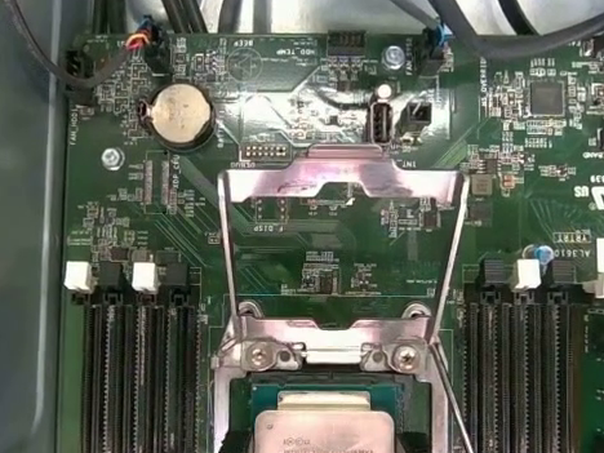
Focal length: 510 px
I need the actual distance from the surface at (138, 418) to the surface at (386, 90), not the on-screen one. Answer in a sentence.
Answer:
The 3D distance between the surface at (138, 418) and the surface at (386, 90) comes to 13.2 cm.
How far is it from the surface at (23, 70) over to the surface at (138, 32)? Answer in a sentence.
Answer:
Measured in 3D, the distance from the surface at (23, 70) to the surface at (138, 32) is 3.6 cm.
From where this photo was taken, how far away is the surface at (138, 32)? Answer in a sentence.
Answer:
Relative to the camera, the surface at (138, 32) sits at a depth of 15.6 cm.
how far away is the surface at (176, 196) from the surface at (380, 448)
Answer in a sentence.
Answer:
In the real scene, the surface at (380, 448) and the surface at (176, 196) are separated by 10.4 cm, point to point.
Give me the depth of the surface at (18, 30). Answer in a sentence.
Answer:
The depth of the surface at (18, 30) is 14.4 cm.
